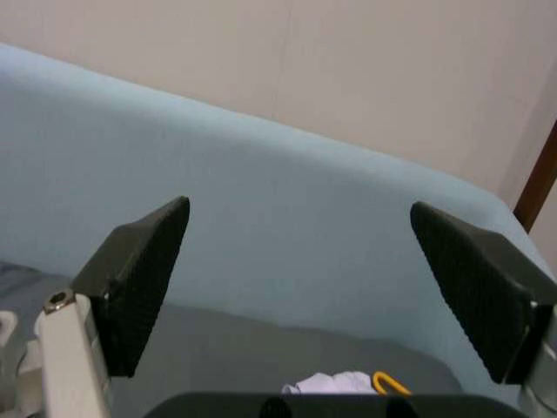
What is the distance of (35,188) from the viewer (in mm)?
623

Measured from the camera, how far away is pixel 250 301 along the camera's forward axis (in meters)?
0.714

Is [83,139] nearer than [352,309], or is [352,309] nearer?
[83,139]

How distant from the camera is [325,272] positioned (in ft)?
2.370

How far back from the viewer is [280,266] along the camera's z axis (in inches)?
27.87

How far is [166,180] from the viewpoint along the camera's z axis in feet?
2.125

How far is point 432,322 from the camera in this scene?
0.779 metres

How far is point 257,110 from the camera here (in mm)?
732

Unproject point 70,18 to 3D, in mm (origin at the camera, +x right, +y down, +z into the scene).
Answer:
(-477, -332, 644)

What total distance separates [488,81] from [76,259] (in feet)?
3.579

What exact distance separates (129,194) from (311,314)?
49.7cm

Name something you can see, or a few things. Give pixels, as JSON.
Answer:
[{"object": "garment", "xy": [331, 381]}, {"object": "hanger", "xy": [390, 381]}]

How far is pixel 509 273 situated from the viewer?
0.081 m

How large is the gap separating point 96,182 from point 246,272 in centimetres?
37.8

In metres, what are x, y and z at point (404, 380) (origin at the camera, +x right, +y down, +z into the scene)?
(0.302, 0.301, 0.661)

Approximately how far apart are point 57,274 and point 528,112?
49.38 inches
